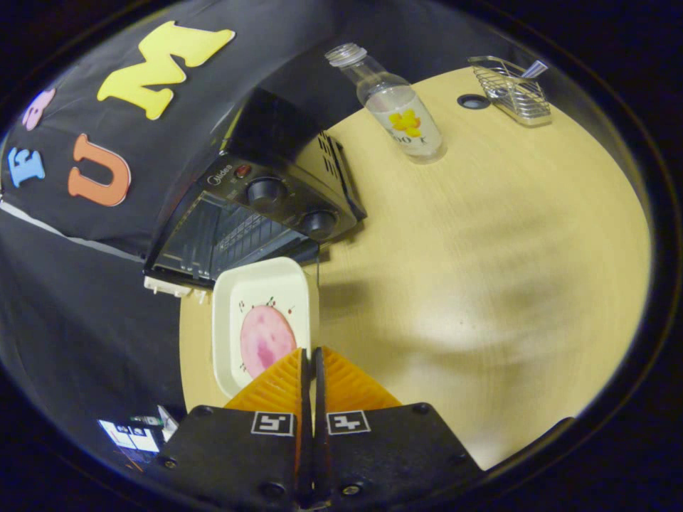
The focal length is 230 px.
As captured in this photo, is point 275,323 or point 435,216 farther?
point 435,216

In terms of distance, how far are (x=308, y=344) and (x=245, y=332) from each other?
0.083 meters

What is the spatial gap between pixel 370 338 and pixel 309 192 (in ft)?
0.615

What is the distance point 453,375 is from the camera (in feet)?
0.564

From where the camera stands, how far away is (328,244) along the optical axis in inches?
12.76

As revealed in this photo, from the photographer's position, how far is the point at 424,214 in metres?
0.249

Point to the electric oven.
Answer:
(250, 216)

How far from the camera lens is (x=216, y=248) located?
0.422 meters

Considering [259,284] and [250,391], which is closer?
[250,391]

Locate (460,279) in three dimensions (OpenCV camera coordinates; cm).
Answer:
(11.9, 2.5, 20.3)

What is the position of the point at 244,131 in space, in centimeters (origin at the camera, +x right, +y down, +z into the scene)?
(-8.0, -12.5, 15.8)

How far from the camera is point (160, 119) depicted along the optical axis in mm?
320

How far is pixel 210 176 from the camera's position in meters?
0.156

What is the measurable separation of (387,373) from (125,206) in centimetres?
88.3

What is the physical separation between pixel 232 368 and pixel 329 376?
0.452ft

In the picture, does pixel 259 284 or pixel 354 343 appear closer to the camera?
pixel 259 284

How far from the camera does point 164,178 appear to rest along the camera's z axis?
1.582 feet

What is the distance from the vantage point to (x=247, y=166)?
0.157 m
